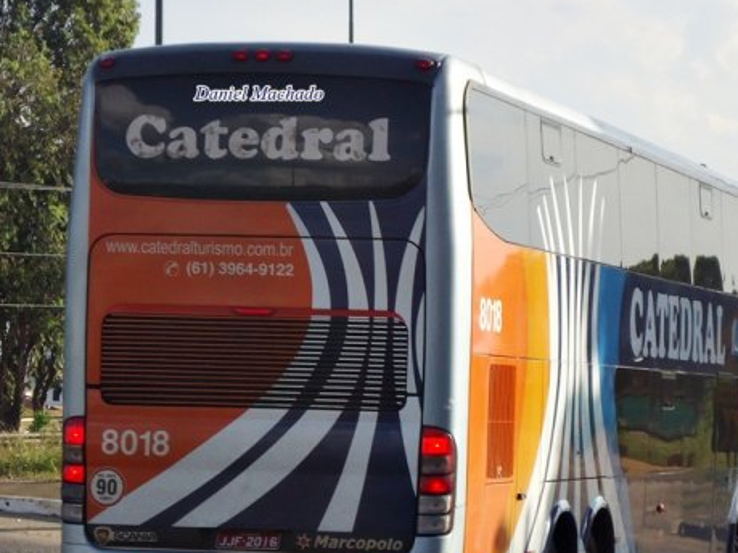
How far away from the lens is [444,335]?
10879mm

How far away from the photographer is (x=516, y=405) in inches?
475

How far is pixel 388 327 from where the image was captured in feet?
35.8

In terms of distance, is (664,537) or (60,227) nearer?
(664,537)

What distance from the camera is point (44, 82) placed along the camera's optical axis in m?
62.9

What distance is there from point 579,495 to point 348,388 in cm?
326

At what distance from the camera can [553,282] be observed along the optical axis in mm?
12958

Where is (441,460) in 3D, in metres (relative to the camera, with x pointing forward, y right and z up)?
(10.80, 0.40, -1.01)

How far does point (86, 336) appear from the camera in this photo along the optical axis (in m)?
11.2

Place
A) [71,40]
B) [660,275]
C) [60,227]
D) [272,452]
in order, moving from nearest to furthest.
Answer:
1. [272,452]
2. [660,275]
3. [60,227]
4. [71,40]

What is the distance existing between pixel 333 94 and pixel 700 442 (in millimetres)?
7208

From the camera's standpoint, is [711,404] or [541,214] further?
[711,404]

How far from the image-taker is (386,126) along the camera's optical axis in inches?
439

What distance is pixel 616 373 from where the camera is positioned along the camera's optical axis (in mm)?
14553

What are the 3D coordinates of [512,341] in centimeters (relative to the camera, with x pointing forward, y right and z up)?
(1197, 87, -39)

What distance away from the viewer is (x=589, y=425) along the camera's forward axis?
1387cm

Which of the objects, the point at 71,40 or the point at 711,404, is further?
the point at 71,40

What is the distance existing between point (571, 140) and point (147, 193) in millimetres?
3683

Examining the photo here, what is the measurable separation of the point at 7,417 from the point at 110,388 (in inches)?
2177

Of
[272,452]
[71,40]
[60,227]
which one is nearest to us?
[272,452]

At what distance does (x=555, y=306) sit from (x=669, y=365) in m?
3.34

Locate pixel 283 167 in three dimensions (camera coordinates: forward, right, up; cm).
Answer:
(1117, -48, 61)

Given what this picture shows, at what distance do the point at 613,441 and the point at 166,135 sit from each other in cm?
477
